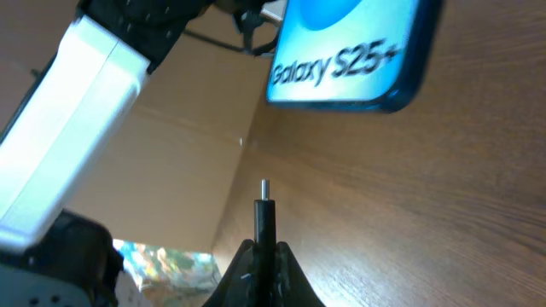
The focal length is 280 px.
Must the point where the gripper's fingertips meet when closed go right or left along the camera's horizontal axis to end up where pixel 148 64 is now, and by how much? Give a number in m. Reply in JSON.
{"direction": "left", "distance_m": 0.088}

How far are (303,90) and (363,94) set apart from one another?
1.15 inches

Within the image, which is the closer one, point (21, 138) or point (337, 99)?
point (337, 99)

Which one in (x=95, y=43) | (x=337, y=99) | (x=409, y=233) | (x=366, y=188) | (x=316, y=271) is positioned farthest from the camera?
(x=316, y=271)

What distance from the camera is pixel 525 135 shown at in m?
0.24

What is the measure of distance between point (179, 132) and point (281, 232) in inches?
18.01

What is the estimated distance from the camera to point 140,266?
93.75 inches

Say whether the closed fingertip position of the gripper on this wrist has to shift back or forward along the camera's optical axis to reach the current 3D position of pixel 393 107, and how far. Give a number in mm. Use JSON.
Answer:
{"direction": "back", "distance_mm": 28}

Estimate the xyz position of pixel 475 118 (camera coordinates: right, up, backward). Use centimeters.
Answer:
(21.2, 3.5, -28.4)

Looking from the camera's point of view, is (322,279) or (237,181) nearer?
(322,279)

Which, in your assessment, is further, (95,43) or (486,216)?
(486,216)

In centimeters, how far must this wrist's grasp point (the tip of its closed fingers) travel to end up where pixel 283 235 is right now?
47.0

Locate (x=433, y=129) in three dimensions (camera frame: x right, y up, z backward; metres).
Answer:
(0.192, 0.027, -0.323)

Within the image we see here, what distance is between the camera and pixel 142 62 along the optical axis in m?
0.20

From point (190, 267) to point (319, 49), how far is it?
2728 mm

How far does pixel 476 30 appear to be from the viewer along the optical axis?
309 mm

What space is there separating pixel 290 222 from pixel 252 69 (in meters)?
0.55

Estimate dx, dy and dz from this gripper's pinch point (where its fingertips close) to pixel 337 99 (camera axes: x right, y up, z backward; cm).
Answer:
(2.0, 5.0, 1.4)

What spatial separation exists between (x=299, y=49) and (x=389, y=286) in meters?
0.31

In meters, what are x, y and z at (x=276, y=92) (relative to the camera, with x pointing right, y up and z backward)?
(0.003, 0.025, -0.115)

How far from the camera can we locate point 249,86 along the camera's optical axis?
2.932 feet

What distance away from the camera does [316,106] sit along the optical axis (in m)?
0.09

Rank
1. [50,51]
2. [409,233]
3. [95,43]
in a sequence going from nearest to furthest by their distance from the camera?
[95,43]
[409,233]
[50,51]

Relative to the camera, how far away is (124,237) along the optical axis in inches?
31.81

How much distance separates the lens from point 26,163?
0.20 metres

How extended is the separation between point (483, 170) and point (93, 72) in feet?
1.13

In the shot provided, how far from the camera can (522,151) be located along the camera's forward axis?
0.24 meters
